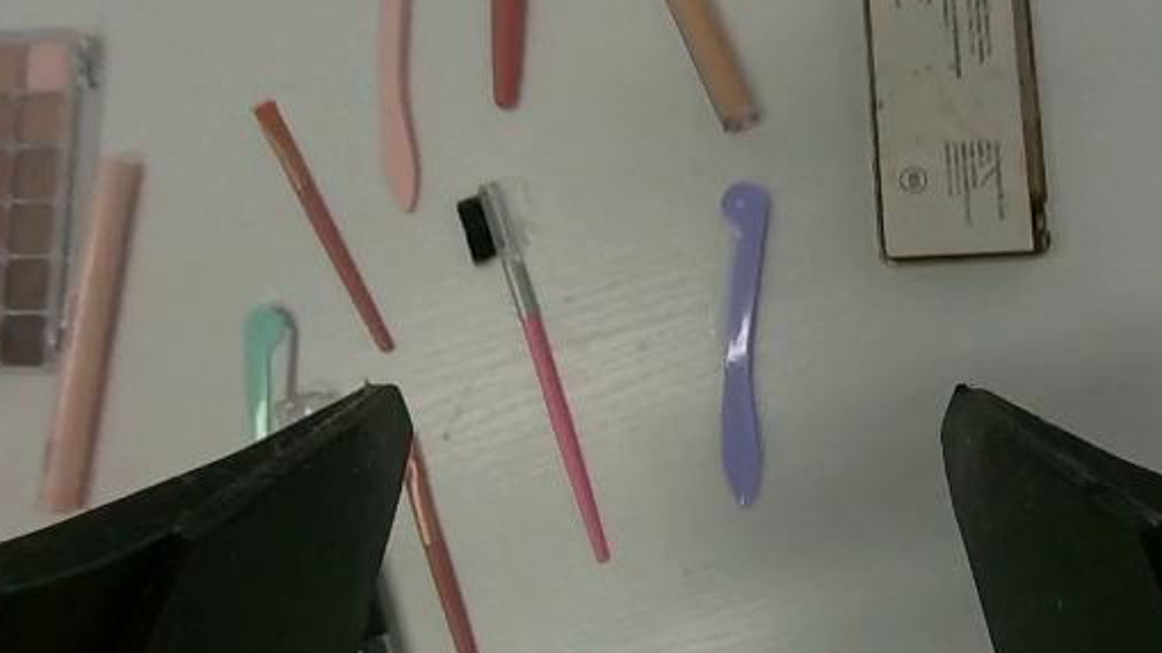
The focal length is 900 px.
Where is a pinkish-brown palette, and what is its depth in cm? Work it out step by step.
Pixel: (26, 90)
Edge pixels: (13, 366), (28, 33)
Size in pixels = √((28 - 13)² + (366 - 33)²) = 333 px
Physical size ≈ 12.7 cm
Distance = focal length × physical size / size in pixels = 900 × 12.7 / 333 = 34.3 cm
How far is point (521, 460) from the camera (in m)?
0.303
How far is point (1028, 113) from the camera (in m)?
0.280
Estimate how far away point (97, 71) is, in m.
0.339
